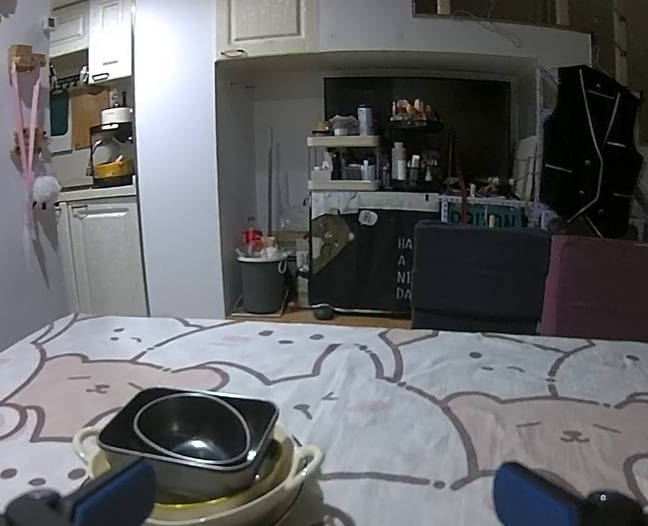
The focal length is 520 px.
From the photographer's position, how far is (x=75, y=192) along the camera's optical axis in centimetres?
268.3

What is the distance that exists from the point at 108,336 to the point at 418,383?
0.557 metres

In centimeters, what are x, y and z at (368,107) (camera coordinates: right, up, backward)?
(20.9, 75.1, -244.2)

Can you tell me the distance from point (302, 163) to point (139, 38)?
3.696 feet

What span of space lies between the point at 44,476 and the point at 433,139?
2358 millimetres

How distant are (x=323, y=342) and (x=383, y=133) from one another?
1838 millimetres

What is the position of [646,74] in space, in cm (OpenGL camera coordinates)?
(147.1, 93.6, -199.2)

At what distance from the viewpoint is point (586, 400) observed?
0.631 meters

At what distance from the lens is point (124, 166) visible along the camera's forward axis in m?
2.653

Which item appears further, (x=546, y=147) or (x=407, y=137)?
(x=407, y=137)

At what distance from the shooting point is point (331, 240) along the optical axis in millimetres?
2550

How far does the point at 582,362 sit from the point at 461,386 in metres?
0.234

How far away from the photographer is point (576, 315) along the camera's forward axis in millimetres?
2026

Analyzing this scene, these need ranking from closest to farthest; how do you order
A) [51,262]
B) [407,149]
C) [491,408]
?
[491,408] < [51,262] < [407,149]

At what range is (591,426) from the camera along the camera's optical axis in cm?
56.4

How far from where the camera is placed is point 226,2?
2.273 metres

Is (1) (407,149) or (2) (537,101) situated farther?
(1) (407,149)

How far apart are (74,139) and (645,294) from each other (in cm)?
339.5

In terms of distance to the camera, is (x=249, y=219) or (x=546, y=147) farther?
(x=249, y=219)

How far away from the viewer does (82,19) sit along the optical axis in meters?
2.544

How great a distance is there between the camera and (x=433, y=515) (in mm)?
426

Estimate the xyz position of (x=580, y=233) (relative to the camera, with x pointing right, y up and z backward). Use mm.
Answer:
(1140, 163, -2150)

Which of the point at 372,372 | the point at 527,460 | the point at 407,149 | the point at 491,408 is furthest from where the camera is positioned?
the point at 407,149
